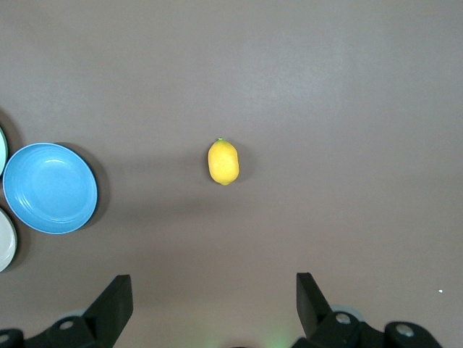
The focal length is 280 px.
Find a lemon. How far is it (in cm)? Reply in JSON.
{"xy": [222, 156], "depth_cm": 53.8}
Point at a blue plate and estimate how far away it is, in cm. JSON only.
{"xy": [48, 183], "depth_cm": 59.5}
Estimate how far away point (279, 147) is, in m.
0.581
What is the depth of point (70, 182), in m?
0.593
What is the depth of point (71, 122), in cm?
57.7
